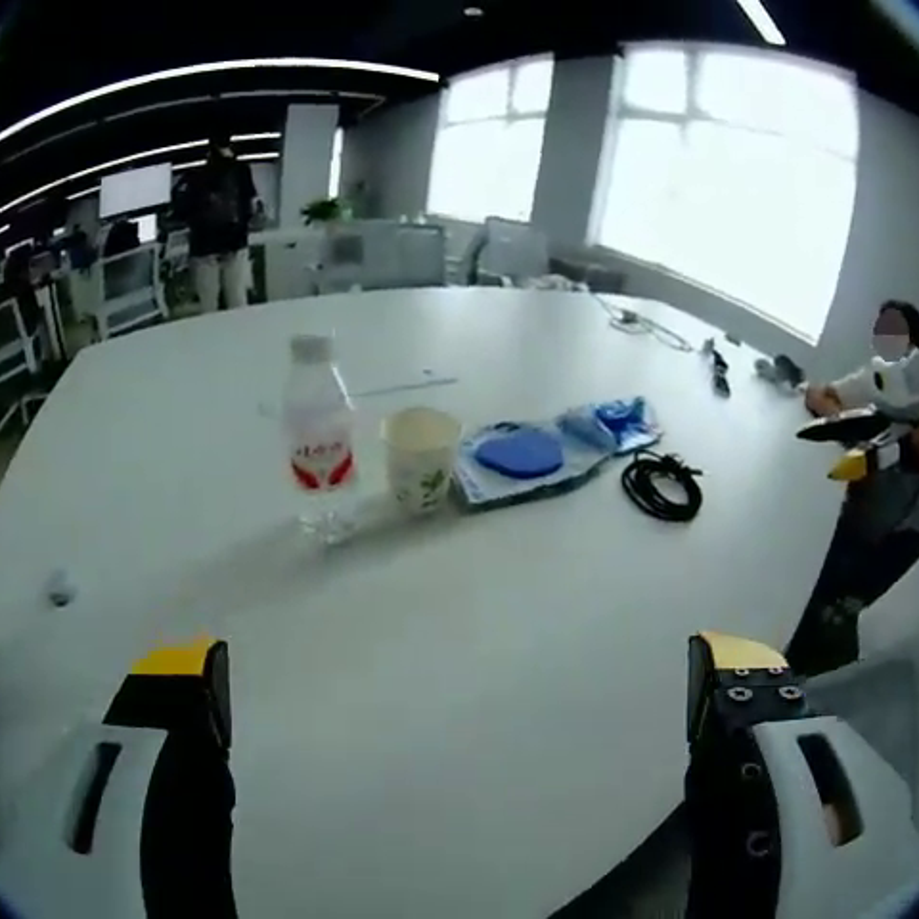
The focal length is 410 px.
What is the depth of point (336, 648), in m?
0.256
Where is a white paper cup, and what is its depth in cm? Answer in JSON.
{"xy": [418, 435], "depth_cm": 36.6}
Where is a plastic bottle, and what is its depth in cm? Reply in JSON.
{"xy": [316, 410], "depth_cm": 25.6}
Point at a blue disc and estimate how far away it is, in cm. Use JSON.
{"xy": [525, 454], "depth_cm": 44.7}
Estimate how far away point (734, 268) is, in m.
1.686
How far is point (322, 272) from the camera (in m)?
2.158
